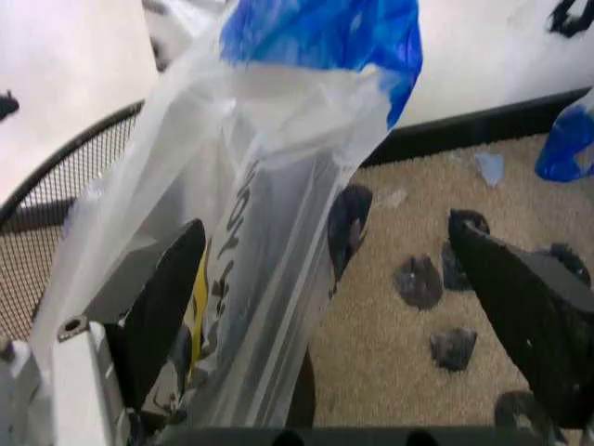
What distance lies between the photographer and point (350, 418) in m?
0.374

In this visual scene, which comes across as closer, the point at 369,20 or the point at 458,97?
the point at 369,20

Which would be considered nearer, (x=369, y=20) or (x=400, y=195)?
(x=369, y=20)

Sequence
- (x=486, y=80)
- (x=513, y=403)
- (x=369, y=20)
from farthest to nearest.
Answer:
(x=486, y=80)
(x=513, y=403)
(x=369, y=20)

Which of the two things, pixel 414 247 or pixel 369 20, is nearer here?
pixel 369 20

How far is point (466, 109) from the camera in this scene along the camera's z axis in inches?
18.16

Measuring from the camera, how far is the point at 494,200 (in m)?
0.447

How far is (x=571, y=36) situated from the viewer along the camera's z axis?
0.396m

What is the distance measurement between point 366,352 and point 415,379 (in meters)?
0.064

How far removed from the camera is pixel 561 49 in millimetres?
405

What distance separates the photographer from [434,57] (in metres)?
0.412

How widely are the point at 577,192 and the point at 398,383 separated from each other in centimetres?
33.3

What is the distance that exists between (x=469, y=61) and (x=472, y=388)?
324mm

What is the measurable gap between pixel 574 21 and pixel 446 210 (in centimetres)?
23.1

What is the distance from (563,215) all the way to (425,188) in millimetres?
182

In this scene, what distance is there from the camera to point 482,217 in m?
0.437

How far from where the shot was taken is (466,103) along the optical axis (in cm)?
45.5

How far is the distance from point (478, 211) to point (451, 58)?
0.170 m

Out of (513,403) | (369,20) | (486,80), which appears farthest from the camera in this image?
(486,80)

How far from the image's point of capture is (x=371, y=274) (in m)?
0.441

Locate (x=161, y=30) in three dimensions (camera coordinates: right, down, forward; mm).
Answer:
(-141, -154, 319)

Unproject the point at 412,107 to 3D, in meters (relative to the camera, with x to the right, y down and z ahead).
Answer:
(0.181, -0.134, 0.459)

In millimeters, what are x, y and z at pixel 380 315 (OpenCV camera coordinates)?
(120, 94, 415)
